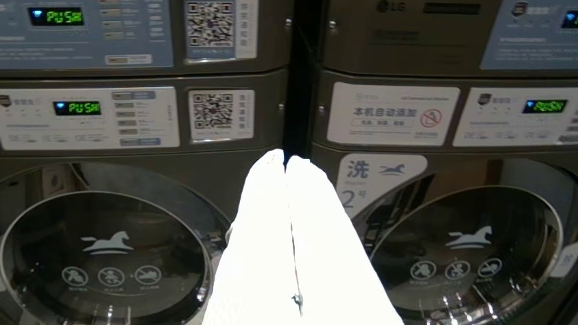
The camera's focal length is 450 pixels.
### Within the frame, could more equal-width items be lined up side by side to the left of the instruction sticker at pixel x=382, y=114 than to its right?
yes

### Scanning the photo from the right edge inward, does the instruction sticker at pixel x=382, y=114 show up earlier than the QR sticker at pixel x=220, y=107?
yes

